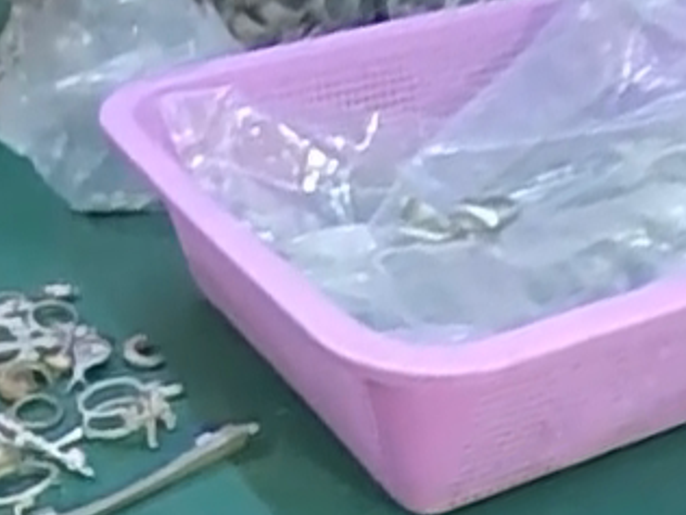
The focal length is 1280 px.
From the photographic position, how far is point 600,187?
477mm

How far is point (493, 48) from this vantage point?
556mm

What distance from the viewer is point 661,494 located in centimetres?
40.4

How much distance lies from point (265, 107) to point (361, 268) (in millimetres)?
84

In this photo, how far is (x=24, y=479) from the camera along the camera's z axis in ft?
1.31

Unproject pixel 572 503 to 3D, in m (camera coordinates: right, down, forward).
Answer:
(0.070, 0.076, 0.402)

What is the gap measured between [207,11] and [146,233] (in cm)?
10.3

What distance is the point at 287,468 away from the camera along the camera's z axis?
1.359 ft

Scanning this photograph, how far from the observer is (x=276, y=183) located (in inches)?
19.27

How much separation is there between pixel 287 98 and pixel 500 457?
185 millimetres

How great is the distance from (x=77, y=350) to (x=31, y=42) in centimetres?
22.2

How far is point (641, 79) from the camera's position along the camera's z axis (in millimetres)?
511

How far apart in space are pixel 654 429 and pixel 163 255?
22.0 cm

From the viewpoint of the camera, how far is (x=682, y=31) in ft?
1.67

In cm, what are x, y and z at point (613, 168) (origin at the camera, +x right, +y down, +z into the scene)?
(10.1, -3.3, 50.0)

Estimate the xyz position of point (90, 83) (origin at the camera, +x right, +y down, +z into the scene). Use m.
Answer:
(-0.108, -0.074, 0.543)

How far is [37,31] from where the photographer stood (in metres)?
0.61

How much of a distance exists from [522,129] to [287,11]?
160 millimetres
